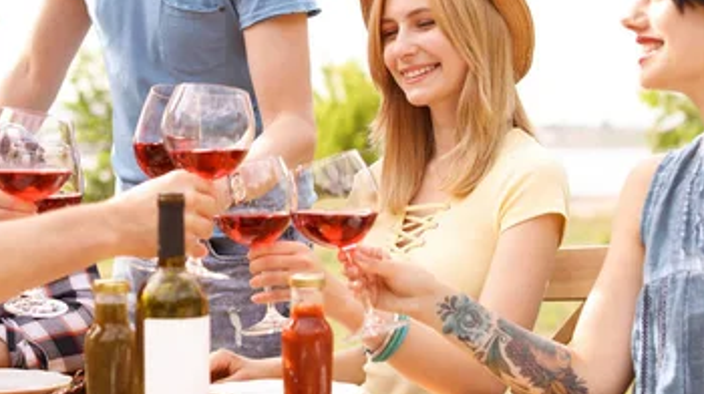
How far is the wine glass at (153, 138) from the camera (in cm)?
263.3
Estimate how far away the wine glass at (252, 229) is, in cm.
237.5
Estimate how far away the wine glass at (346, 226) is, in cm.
243.2
